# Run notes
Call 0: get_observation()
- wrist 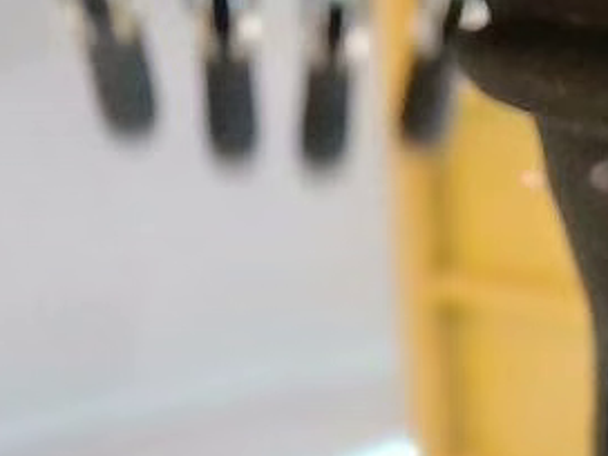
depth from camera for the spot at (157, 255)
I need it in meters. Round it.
0.72 m
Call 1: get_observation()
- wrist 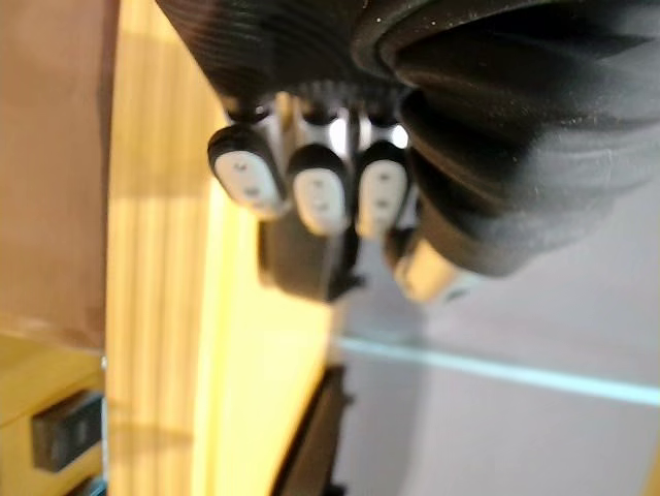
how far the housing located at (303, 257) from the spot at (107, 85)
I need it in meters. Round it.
0.27 m
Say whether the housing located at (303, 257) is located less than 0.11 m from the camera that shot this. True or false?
false
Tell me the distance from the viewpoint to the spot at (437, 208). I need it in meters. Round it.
0.07 m
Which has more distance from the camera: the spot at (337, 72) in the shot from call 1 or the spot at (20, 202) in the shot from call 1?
the spot at (20, 202) in the shot from call 1
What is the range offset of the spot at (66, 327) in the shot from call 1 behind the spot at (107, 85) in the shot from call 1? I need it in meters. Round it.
0.06 m
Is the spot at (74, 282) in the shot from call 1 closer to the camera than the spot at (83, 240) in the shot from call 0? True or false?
true
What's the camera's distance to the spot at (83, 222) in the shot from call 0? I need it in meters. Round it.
0.67 m
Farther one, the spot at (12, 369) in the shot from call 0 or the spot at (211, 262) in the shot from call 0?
the spot at (211, 262) in the shot from call 0
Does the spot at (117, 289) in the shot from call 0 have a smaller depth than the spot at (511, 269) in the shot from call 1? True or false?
false
